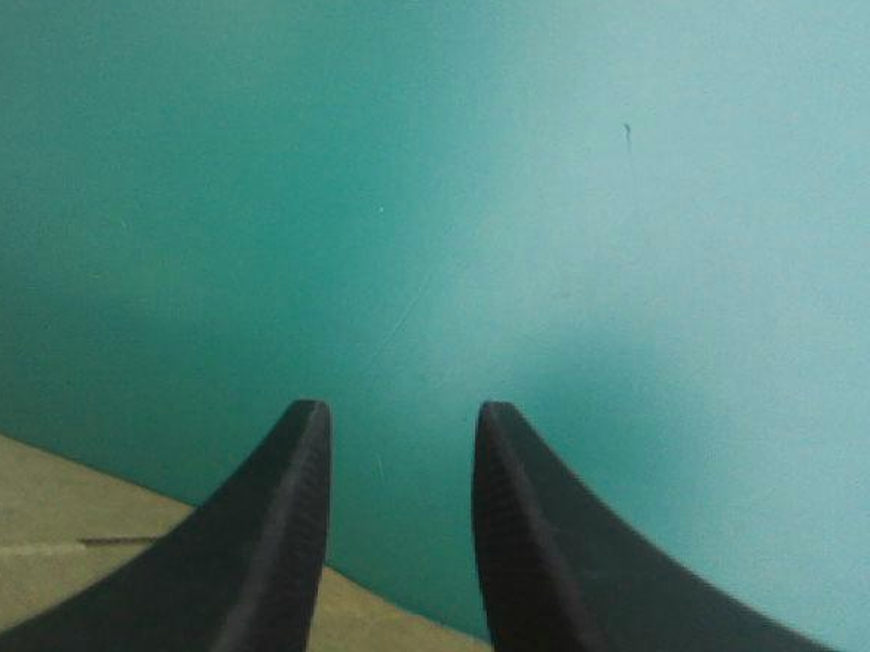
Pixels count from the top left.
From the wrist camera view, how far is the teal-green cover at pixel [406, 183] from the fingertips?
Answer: approx 0.179 metres
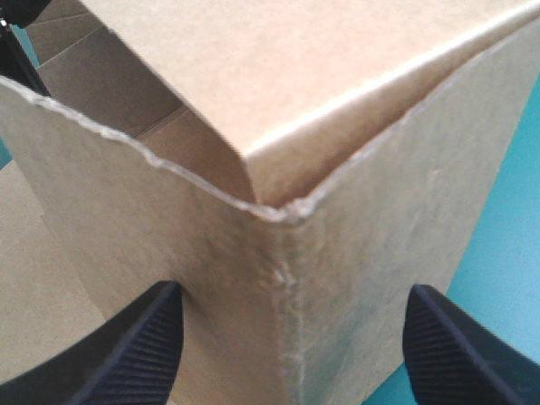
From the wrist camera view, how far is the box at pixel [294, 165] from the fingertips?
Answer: approx 0.051 metres
